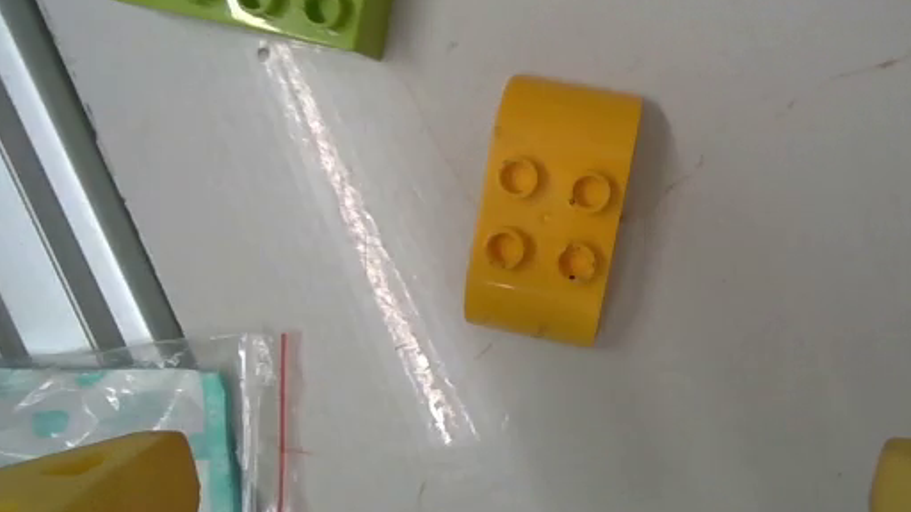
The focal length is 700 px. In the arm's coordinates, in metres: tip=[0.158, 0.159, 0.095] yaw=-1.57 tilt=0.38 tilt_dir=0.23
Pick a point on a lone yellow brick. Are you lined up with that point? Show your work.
Lone yellow brick: pixel (554, 210)
Going straight down, the gripper lands at: (562, 336)
Gap right in the picture ≈ -0.002 m
Gap up in the picture ≈ 0.029 m
Picture right, in the arm's axes = (cos(yaw), sin(yaw)) = (cos(-1.57), sin(-1.57)) = (0.001, -1.000)
Picture up, in the arm's axes = (-sin(yaw), cos(yaw)) = (1.000, 0.001)
Move = gap right × picture right + gap up × picture up = -0.002 × (0.001, -1.000) + 0.029 × (1.000, 0.001) = (0.029, 0.002) m
Goal = tip + move = (0.158, 0.159) + (0.029, 0.002) = (0.187, 0.161) m
Distance to move = √(0.029² + 0.002²) = 0.029 m
Lined up (within 0.02 m)? 0.029 ≥ 0.02, so no
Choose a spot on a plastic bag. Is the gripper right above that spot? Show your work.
Plastic bag: pixel (139, 415)
Going straight down, the gripper lands at: (562, 336)
Gap right in the picture ≈ -0.116 m
Gap up in the picture ≈ -0.030 m
Picture right, in the arm's axes = (cos(yaw), sin(yaw)) = (cos(-1.57), sin(-1.57)) = (0.001, -1.000)
Picture up, in the arm's axes = (-sin(yaw), cos(yaw)) = (1.000, 0.001)
Move = gap right × picture right + gap up × picture up = -0.116 × (0.001, -1.000) + (-0.030) × (1.000, 0.001) = (-0.030, 0.116) m
Goal = tip + move = (0.158, 0.159) + (-0.030, 0.116) = (0.128, 0.275) m
Distance to move = √((-0.030)² + 0.116²) = 0.120 m
Lined up (within 0.02 m)? 0.120 ≥ 0.02, so no
